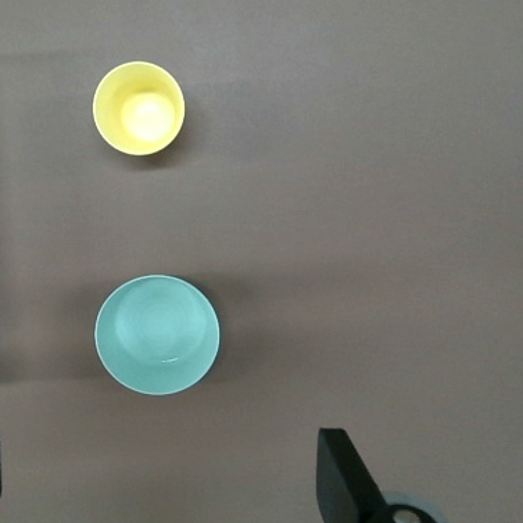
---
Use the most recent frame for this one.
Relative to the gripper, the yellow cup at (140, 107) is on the left.
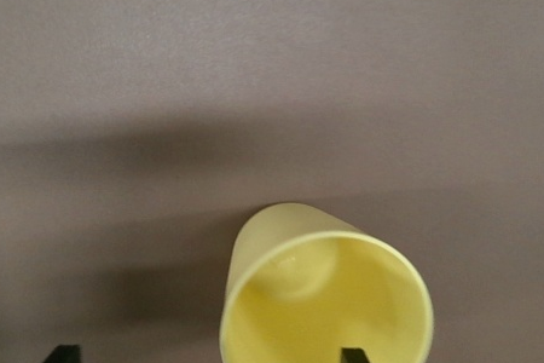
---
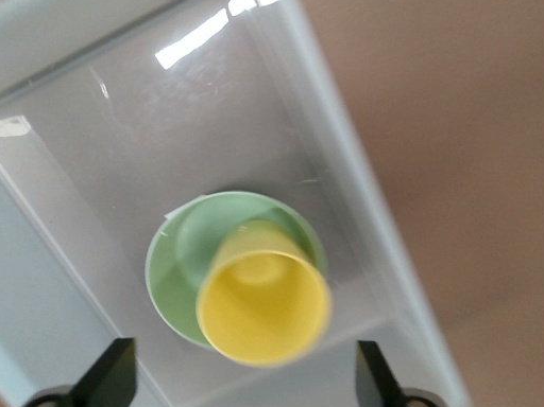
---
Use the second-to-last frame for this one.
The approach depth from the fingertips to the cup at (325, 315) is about 0.068 metres.
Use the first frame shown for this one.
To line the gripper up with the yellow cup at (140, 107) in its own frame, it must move 0.154 metres up.
